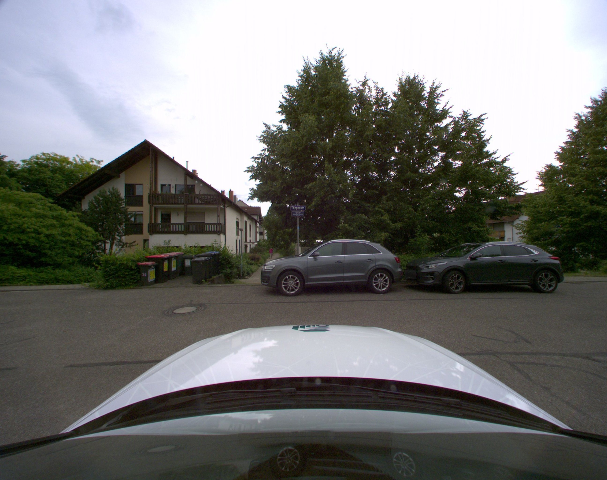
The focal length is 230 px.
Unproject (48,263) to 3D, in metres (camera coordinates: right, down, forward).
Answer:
(-13.35, 1.26, 11.71)

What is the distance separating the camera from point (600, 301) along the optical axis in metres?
5.55

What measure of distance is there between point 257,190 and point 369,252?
7051 mm

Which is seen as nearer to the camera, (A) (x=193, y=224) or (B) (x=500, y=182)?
(B) (x=500, y=182)

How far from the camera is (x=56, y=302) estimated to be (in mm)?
5830

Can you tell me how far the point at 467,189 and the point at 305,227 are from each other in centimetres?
762

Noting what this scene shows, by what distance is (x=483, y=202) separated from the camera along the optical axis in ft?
38.6

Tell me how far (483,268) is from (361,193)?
6594 mm

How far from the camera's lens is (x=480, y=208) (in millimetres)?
10958

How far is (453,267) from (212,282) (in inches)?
327

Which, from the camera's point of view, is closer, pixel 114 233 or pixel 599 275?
pixel 599 275

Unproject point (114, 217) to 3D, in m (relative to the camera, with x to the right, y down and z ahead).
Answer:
(-14.29, -1.52, 16.81)

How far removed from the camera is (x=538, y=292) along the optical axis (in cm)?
647

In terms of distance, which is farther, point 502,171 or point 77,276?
point 77,276

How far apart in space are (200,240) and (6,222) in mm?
12243

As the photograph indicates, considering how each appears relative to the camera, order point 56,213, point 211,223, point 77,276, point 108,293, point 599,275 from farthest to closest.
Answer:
1. point 211,223
2. point 77,276
3. point 56,213
4. point 599,275
5. point 108,293

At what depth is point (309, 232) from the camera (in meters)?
12.3

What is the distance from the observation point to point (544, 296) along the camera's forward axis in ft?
19.7

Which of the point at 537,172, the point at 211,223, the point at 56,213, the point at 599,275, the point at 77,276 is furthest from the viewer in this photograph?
the point at 211,223

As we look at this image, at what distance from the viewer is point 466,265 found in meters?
6.52

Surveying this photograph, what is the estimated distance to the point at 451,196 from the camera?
10482mm

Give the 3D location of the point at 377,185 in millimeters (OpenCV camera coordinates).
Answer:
(3503, -2657, 11476)

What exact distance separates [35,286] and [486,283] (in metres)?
15.8
